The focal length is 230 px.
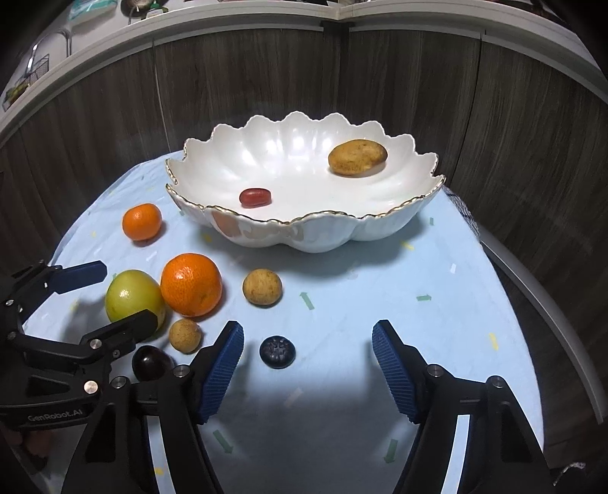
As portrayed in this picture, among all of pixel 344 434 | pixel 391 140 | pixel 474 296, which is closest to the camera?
pixel 344 434

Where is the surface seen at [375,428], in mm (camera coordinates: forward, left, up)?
(104, -38, -95)

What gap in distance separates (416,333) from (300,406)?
0.299ft

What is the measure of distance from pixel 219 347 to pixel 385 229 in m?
0.129

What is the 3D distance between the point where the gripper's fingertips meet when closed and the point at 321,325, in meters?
0.027

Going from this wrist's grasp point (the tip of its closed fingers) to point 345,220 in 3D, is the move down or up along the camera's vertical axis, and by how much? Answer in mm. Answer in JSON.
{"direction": "up", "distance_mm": 59}

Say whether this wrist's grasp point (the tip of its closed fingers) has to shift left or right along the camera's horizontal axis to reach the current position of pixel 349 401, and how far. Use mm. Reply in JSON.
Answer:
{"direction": "right", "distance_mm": 23}

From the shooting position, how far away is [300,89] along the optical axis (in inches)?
18.45

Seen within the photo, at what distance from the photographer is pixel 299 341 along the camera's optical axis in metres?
0.146

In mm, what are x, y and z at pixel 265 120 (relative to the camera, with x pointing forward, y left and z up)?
(305, 64, 214)

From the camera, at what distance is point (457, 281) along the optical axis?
0.572 feet

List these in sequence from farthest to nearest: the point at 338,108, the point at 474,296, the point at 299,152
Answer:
the point at 338,108
the point at 299,152
the point at 474,296

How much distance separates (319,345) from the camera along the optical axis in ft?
0.470

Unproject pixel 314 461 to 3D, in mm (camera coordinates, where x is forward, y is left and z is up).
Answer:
(92, -3, -108)

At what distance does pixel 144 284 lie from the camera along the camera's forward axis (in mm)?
129

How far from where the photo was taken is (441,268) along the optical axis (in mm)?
186

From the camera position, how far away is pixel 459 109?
26.0 centimetres

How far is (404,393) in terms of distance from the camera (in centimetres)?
6.6

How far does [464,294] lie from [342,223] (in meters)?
0.127

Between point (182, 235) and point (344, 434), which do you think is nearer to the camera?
point (344, 434)

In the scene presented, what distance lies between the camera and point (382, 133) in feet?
0.914

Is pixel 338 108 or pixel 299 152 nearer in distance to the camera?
pixel 299 152

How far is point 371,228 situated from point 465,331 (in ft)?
0.351

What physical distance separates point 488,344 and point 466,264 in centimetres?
8.4

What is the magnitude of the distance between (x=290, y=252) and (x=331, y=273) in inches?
1.60

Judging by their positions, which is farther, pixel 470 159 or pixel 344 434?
pixel 470 159

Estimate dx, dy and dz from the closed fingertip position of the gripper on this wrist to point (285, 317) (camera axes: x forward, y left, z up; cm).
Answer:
(2.9, 1.6, -0.2)
